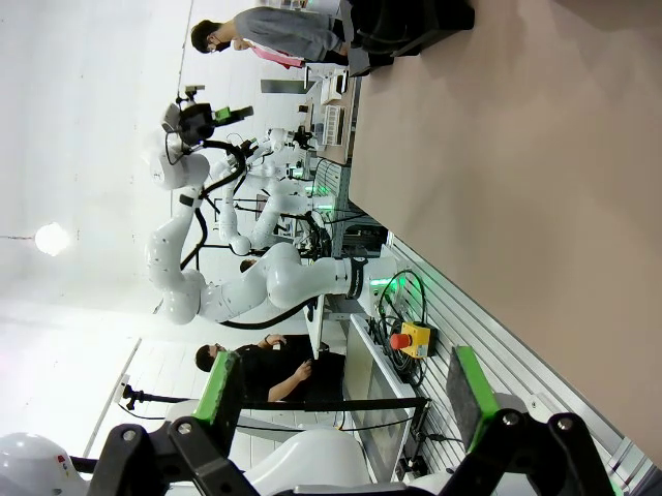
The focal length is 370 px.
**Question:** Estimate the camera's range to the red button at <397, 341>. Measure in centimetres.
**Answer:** 85.6 centimetres

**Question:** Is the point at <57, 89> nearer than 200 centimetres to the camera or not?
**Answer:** no

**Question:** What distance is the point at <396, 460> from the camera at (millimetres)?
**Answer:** 891 millimetres

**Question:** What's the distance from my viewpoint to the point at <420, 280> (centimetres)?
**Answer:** 97.0 centimetres

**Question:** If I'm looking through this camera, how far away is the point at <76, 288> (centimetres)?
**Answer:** 428.5 centimetres

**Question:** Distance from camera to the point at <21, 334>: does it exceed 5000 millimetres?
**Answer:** no

